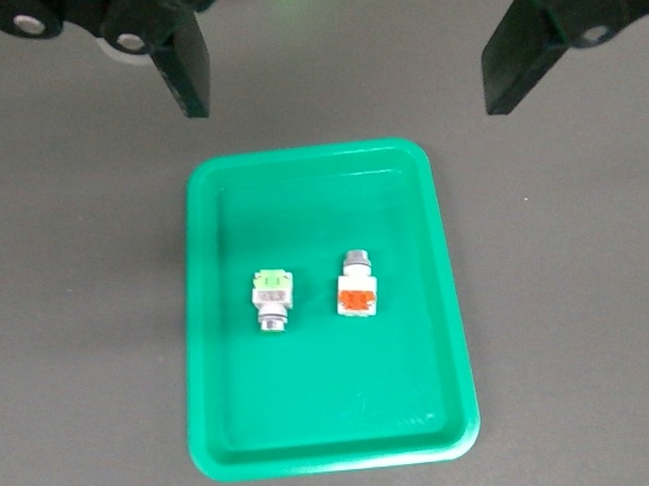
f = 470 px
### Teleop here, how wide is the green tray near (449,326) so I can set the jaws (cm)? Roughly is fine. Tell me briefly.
Approximately 27 centimetres.

